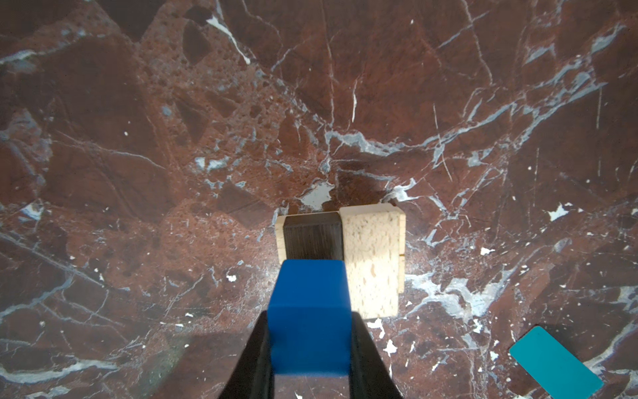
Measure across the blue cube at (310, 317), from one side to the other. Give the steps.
Physical size ≈ 3.0 cm
Edge pixels: (267, 317), (351, 318)
Apparent size = sqrt((351 - 267)^2 + (318 - 317)^2) = 84 px
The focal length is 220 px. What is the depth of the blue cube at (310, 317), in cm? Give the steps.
Distance from the camera = focal length * physical size / apparent size = 220 * 3.0 / 84 = 7.9 cm
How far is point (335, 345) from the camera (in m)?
0.08
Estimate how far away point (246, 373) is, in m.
0.06
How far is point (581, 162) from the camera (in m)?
0.14
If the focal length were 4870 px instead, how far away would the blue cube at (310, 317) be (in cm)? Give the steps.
Distance from the camera = focal length * physical size / apparent size = 4870 * 3.0 / 84 = 173.9 cm
